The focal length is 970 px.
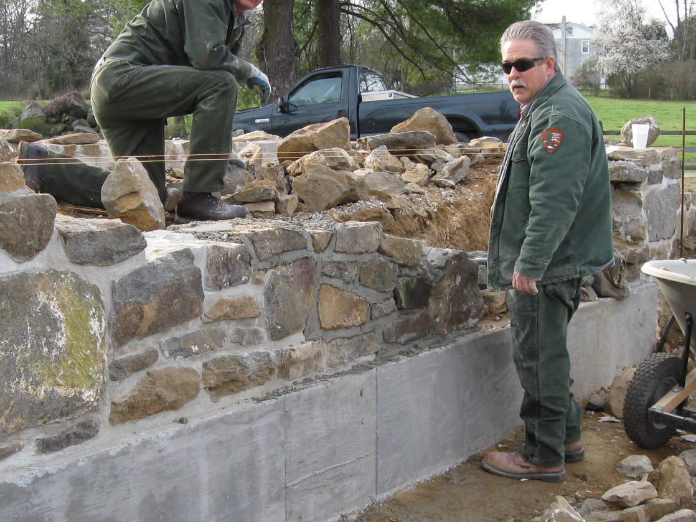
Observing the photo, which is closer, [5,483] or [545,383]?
[5,483]

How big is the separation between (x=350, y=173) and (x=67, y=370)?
3.11 m

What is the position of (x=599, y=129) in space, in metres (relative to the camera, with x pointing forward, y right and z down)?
(4.80, 1.21, -0.63)

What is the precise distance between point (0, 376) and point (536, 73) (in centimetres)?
282

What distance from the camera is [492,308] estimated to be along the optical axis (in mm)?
5386

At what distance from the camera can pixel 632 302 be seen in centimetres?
663

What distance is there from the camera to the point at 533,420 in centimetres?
483

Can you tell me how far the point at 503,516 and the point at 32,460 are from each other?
7.74ft

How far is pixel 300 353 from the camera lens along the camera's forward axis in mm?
4081

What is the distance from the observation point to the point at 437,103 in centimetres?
1212

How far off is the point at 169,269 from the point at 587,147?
207 cm

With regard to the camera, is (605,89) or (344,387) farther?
(605,89)

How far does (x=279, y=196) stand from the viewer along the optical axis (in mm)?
5223

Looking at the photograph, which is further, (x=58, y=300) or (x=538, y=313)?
(x=538, y=313)

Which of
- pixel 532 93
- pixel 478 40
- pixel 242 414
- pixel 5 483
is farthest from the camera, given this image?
pixel 478 40

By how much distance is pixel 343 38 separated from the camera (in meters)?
24.5

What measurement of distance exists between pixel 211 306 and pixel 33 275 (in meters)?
0.86

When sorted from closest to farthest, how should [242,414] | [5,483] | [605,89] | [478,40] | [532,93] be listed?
[5,483] → [242,414] → [532,93] → [478,40] → [605,89]

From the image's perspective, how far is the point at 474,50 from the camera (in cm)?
1601

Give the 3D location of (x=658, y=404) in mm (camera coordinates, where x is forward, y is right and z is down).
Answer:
(5167, 1616, 750)

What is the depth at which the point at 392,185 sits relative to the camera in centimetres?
605

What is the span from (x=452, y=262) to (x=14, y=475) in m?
2.68

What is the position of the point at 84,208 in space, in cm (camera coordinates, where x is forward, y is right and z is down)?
(473, -129, -26)
